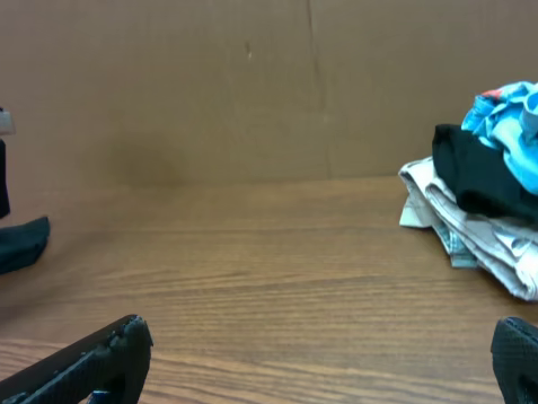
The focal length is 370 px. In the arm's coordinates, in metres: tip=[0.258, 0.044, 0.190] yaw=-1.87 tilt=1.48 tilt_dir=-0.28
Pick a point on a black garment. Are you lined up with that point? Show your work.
Black garment: pixel (470, 165)
Going straight down, the gripper lands: below the picture
Gap right in the picture ≈ 0.135 m
Gap up in the picture ≈ 0.267 m
Picture right, in the arm's axes = (cos(yaw), sin(yaw)) = (cos(-1.87), sin(-1.87)) = (-0.295, -0.956)
Picture up, in the arm's axes = (-sin(yaw), cos(yaw)) = (0.956, -0.295)
Move = gap right × picture right + gap up × picture up = 0.135 × (-0.295, -0.956) + 0.267 × (0.956, -0.295) = (0.215, -0.208) m
New position = tip + move = (0.258, 0.044) + (0.215, -0.208) = (0.473, -0.164) m
Distance to move = √(0.215² + (-0.208)²) = 0.299 m
Lined up (within 0.02 m)? 0.299 ≥ 0.02, so no
